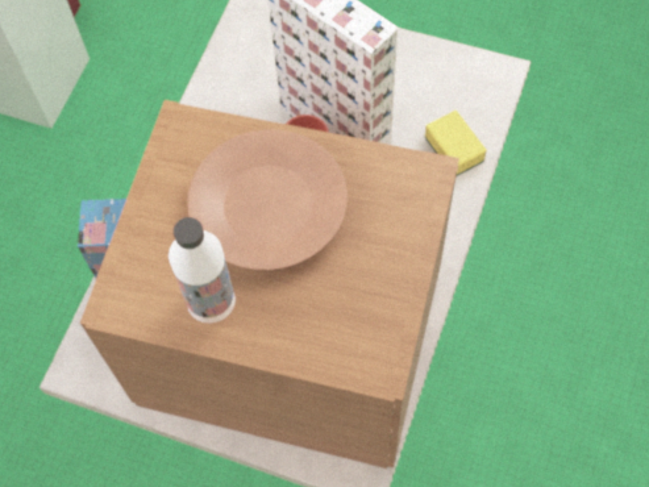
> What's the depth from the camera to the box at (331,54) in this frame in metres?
Around 1.38 m
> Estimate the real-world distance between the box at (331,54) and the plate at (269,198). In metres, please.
Around 0.27 m
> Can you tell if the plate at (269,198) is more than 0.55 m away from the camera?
Yes
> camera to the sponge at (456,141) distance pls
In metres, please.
Around 1.56 m
